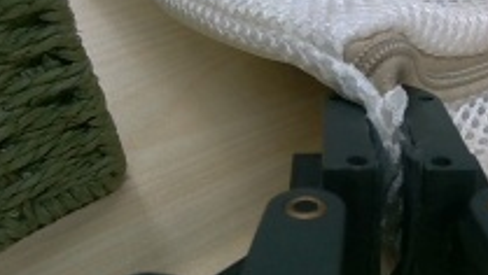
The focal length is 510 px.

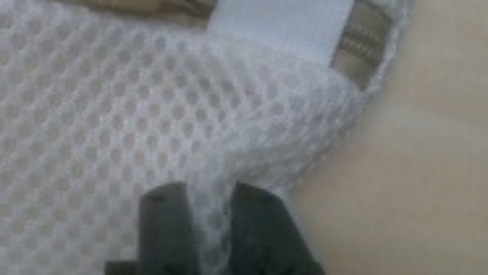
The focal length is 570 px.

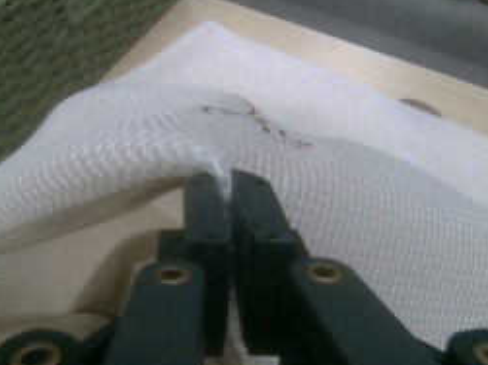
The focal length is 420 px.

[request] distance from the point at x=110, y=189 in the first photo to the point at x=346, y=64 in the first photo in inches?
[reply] 4 in
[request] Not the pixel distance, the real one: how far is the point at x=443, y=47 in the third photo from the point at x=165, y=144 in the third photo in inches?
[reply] 79 in
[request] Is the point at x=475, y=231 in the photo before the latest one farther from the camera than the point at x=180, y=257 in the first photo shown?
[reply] nope
